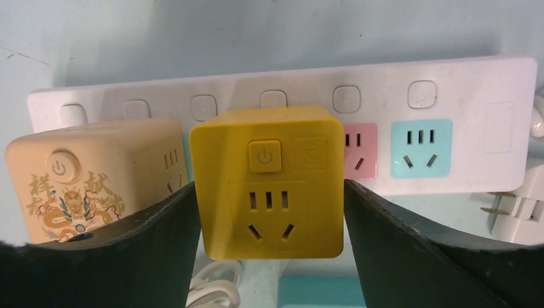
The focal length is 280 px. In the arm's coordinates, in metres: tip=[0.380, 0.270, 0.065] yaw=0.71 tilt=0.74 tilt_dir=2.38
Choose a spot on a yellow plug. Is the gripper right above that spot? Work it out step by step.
Yellow plug: at (267, 151)
Where the gripper would land: (273, 186)
Gap right in the picture ~ 0.002 m
Gap up in the picture ~ 0.025 m
Picture right, in the arm's axes = (cos(yaw), sin(yaw)) = (cos(0.71), sin(0.71)) = (0.758, 0.652)
Picture up, in the arm's axes = (-sin(yaw), cos(yaw)) = (-0.652, 0.758)
Move = gap right * picture right + gap up * picture up = 0.002 * (0.758, 0.652) + 0.025 * (-0.652, 0.758) = (-0.015, 0.020) m
Target = tip + move = (0.380, 0.270) + (-0.015, 0.020) = (0.365, 0.290) m
Length of the move = sqrt((-0.015)**2 + 0.020**2) = 0.025 m
Lined up (within 0.02 m)? 0.025 >= 0.02, so no
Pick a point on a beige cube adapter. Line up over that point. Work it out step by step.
Beige cube adapter: at (97, 170)
Where the gripper would land: (273, 186)
Gap right in the picture ~ -0.069 m
Gap up in the picture ~ 0.016 m
Picture right, in the arm's axes = (cos(yaw), sin(yaw)) = (cos(0.71), sin(0.71)) = (0.758, 0.652)
Picture up, in the arm's axes = (-sin(yaw), cos(yaw)) = (-0.652, 0.758)
Move = gap right * picture right + gap up * picture up = -0.069 * (0.758, 0.652) + 0.016 * (-0.652, 0.758) = (-0.063, -0.033) m
Target = tip + move = (0.380, 0.270) + (-0.063, -0.033) = (0.317, 0.237) m
Length of the move = sqrt((-0.063)**2 + (-0.033)**2) = 0.071 m
Already lined up (within 0.02 m)? 0.071 >= 0.02, so no
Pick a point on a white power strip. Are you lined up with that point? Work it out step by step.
White power strip: at (463, 149)
Where the gripper would land: (273, 186)
Gap right in the picture ~ 0.108 m
Gap up in the picture ~ 0.019 m
Picture right, in the arm's axes = (cos(yaw), sin(yaw)) = (cos(0.71), sin(0.71)) = (0.758, 0.652)
Picture up, in the arm's axes = (-sin(yaw), cos(yaw)) = (-0.652, 0.758)
Move = gap right * picture right + gap up * picture up = 0.108 * (0.758, 0.652) + 0.019 * (-0.652, 0.758) = (0.069, 0.085) m
Target = tip + move = (0.380, 0.270) + (0.069, 0.085) = (0.449, 0.355) m
Length of the move = sqrt(0.069**2 + 0.085**2) = 0.109 m
Lined up (within 0.02 m)? 0.109 >= 0.02, so no
